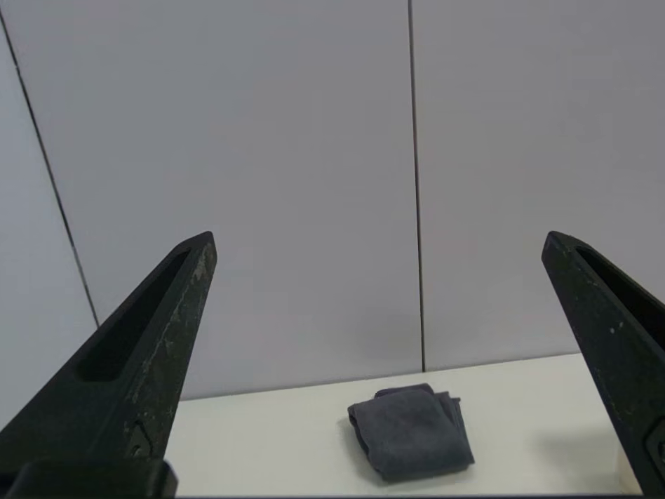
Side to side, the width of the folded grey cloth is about 11.7 cm.
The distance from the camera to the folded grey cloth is 46.2 cm.
